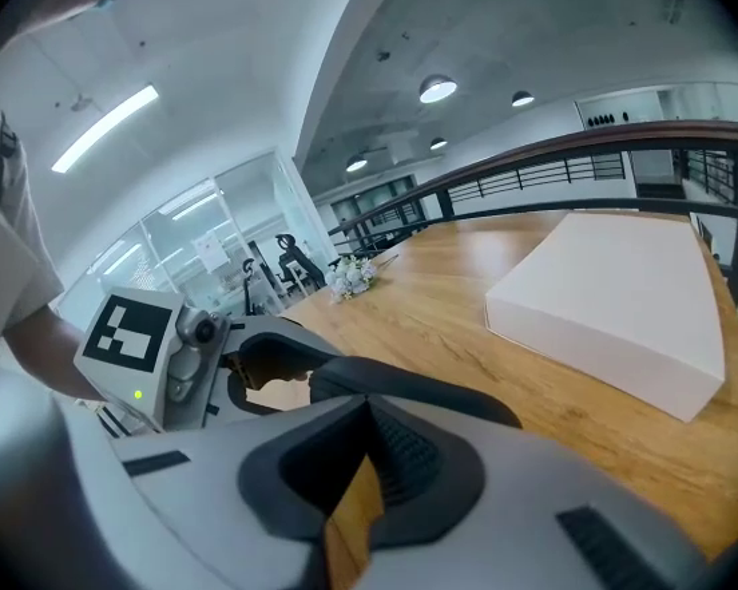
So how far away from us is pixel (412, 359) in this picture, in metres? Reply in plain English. Looking through the camera, pixel (412, 359) is about 0.263 m away.
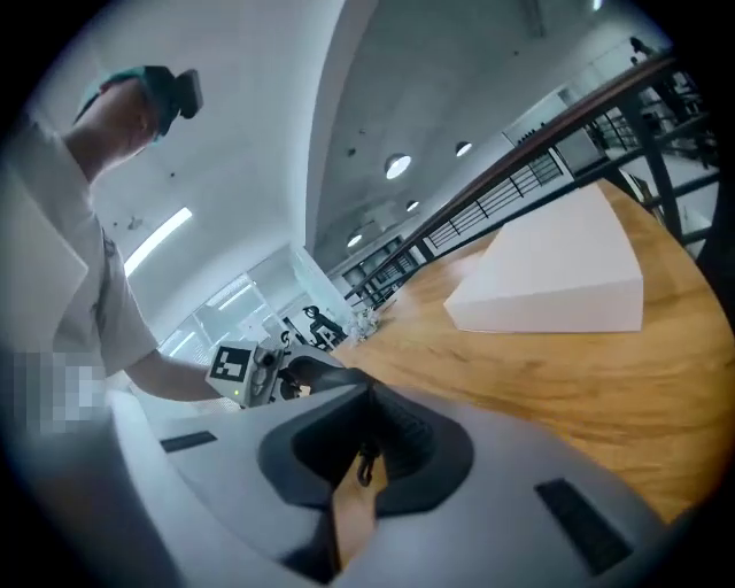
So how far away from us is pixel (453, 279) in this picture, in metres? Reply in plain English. Looking through the camera, pixel (453, 279) is about 0.498 m away.
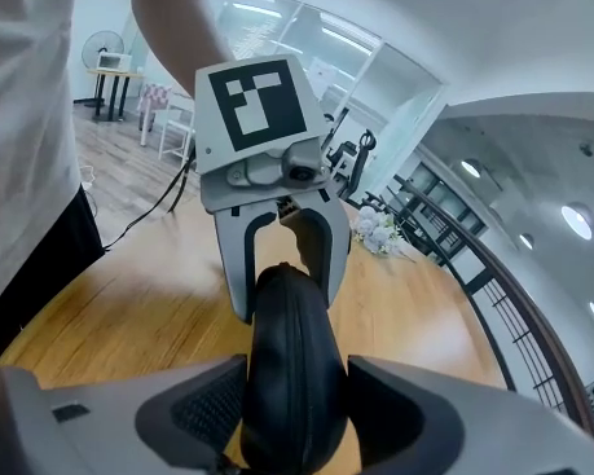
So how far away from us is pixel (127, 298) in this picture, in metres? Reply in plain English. Looking through the camera, pixel (127, 298) is about 0.156 m away.
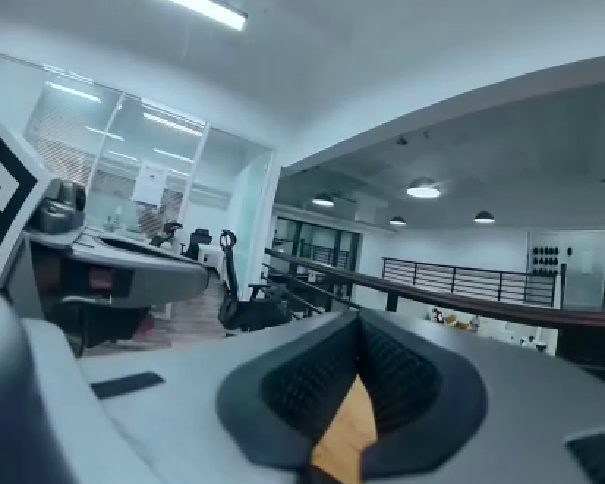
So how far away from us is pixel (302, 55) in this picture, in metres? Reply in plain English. Looking through the camera, pixel (302, 55) is about 2.220 m away.
